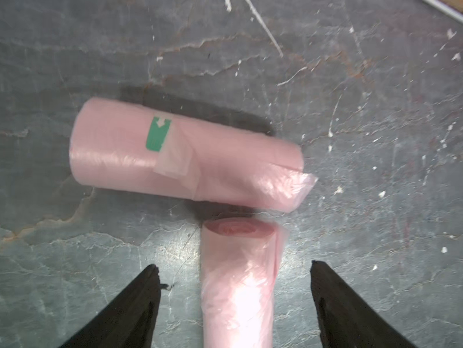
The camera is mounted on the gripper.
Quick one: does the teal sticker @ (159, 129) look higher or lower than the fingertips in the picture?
higher
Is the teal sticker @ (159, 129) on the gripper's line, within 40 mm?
no
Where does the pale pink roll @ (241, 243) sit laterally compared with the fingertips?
3 mm right
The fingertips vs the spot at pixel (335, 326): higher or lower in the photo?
higher
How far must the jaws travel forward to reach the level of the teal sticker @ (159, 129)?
~45 mm
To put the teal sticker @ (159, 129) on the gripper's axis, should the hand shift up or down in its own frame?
up
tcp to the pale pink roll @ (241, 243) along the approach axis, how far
~26 mm
